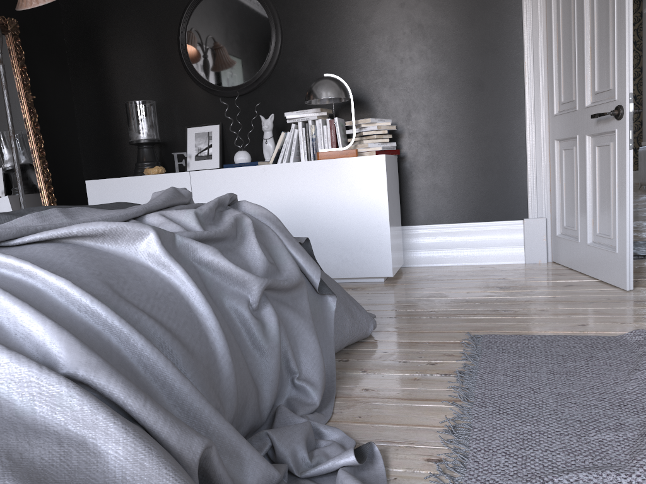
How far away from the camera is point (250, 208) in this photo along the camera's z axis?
92.9 inches

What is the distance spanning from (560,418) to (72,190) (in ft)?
15.1

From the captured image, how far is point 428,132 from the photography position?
4288 millimetres

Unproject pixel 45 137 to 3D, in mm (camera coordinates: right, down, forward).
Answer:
(-2359, -981, 4747)

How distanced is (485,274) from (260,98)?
2.29 meters

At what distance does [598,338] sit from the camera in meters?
2.37

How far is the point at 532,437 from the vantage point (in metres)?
1.58

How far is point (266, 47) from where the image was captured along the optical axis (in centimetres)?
450

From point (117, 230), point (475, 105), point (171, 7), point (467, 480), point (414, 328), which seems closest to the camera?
point (467, 480)

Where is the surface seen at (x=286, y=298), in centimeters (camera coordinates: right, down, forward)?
(-13, 16, 201)

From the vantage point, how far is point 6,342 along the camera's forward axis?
1.02m

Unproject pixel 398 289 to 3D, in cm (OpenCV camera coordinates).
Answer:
(49, 24, 366)

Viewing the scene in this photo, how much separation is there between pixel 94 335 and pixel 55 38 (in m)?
4.67

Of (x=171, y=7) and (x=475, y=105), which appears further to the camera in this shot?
(x=171, y=7)

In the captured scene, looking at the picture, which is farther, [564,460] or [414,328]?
[414,328]

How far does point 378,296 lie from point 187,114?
2480mm

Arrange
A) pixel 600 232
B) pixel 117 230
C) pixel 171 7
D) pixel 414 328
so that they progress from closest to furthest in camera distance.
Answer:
1. pixel 117 230
2. pixel 414 328
3. pixel 600 232
4. pixel 171 7

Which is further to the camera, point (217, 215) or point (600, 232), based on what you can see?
point (600, 232)

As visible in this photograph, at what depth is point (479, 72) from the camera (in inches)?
162

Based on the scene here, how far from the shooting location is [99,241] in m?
1.53

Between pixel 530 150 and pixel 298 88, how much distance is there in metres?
1.85

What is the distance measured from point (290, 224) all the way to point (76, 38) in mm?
2787

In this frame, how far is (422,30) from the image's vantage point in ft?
13.7
